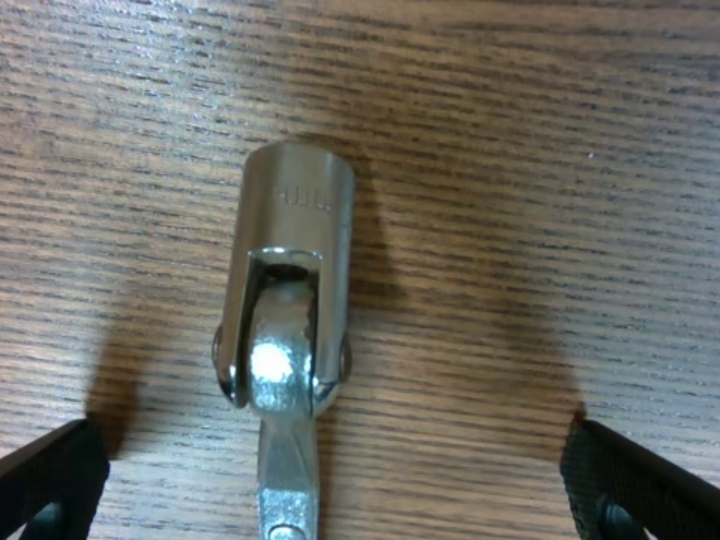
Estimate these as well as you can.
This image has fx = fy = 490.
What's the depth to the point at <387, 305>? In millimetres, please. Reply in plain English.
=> Looking through the camera, the point at <387, 305> is about 88 mm away.
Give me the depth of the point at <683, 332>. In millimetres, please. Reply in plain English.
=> The point at <683, 332> has a depth from the camera of 91 mm.
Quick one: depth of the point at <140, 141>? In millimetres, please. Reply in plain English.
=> The z-distance from the camera to the point at <140, 141> is 76 mm.
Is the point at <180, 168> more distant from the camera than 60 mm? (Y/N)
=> Y
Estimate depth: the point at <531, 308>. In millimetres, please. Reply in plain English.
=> The depth of the point at <531, 308> is 89 mm.
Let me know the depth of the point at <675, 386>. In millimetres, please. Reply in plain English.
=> The z-distance from the camera to the point at <675, 386> is 96 mm.
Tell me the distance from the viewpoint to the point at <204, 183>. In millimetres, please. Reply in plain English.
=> The depth of the point at <204, 183> is 79 mm.
